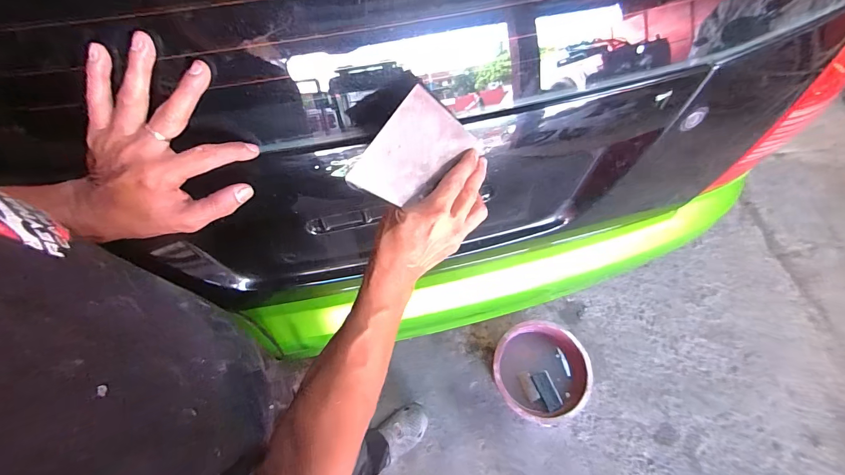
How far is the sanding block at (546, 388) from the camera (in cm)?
105.4
